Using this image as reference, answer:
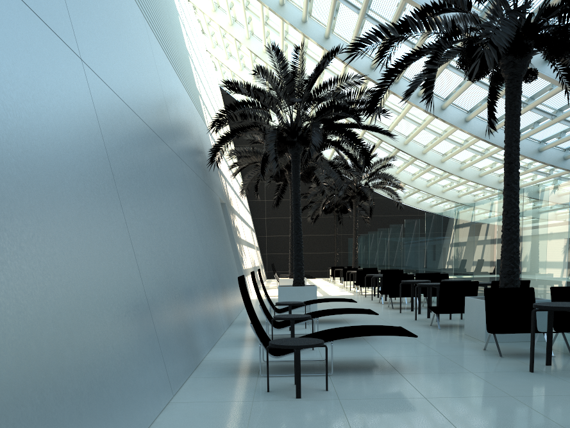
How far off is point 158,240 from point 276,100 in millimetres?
9390

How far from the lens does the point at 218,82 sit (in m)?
39.7

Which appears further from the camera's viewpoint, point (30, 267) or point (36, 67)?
point (36, 67)

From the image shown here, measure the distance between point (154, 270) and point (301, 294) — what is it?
841 centimetres

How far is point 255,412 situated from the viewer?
4671mm

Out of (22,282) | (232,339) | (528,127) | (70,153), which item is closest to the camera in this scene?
(22,282)

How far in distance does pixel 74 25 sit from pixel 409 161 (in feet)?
84.1

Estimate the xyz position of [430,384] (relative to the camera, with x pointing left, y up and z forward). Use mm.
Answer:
(-1538, -1765, 5677)

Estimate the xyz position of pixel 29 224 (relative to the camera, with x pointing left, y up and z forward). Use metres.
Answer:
(1.47, -0.06, 3.26)

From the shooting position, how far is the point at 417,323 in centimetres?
1119

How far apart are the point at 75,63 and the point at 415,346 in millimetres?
5805

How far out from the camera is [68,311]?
343cm

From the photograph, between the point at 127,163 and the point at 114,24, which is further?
the point at 114,24

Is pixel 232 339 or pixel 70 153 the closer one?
pixel 70 153

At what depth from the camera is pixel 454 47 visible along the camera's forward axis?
9802 millimetres

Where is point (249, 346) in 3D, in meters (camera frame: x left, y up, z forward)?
(0.55, -2.03, 8.46)

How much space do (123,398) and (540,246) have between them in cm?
898

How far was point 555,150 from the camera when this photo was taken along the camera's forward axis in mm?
21001

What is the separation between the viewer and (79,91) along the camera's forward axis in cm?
516

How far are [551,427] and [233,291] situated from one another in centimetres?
1037

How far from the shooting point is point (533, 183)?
25.5 metres

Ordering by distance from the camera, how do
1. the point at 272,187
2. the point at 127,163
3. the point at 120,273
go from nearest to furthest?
1. the point at 120,273
2. the point at 127,163
3. the point at 272,187

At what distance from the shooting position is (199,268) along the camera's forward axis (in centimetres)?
931
